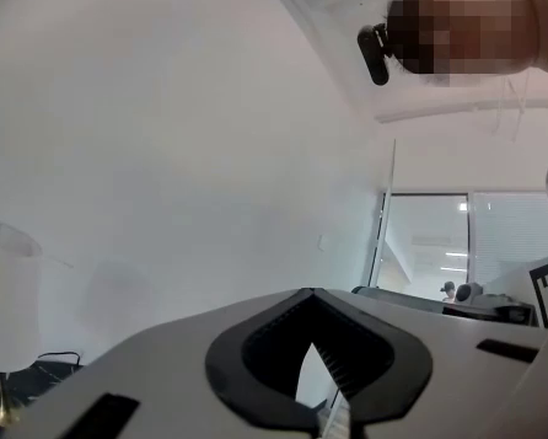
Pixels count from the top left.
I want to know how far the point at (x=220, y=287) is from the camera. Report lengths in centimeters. 68 centimeters
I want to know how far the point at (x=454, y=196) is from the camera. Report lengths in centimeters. 130 centimeters
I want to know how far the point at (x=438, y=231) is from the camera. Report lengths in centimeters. 145 centimeters
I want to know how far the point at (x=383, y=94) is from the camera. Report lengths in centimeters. 167 centimeters
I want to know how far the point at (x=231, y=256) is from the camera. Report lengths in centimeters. 71 centimeters
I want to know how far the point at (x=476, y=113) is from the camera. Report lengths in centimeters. 114 centimeters
